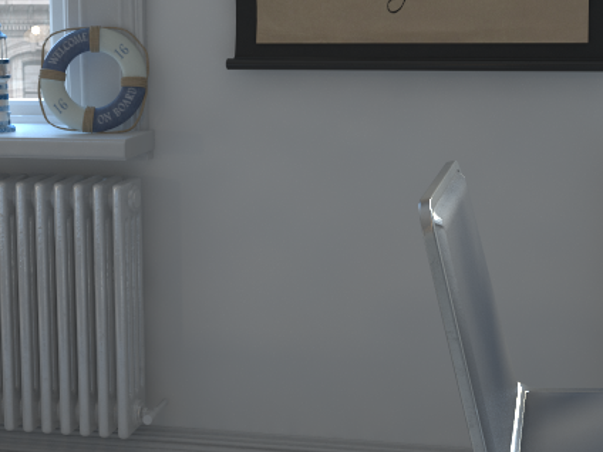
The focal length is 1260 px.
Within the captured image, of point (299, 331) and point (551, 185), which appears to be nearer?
point (551, 185)

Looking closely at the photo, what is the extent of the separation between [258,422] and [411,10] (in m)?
0.96

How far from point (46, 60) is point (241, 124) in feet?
1.42

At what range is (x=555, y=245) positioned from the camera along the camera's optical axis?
8.48ft

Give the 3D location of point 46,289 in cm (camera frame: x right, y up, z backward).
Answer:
(-54, -13, -268)

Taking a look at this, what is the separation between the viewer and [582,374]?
262cm

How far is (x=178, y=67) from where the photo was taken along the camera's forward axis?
8.80ft

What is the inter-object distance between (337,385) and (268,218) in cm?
39

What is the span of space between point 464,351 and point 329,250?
116 centimetres

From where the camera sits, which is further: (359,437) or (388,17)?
(359,437)

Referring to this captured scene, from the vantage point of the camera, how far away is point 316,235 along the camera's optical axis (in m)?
2.69

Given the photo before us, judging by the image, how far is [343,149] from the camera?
8.66ft

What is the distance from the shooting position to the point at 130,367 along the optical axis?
8.90 feet

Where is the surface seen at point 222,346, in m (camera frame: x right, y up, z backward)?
(-0.17, -0.26, -2.78)

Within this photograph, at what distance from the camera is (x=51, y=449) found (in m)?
2.86

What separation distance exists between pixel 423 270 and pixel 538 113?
1.33 feet

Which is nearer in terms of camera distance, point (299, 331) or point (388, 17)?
point (388, 17)

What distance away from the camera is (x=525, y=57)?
2494 millimetres

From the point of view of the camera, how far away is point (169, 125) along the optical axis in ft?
8.89

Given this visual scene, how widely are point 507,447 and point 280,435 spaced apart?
117 cm

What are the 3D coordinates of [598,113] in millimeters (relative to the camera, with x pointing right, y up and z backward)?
(593, 227, -2519)
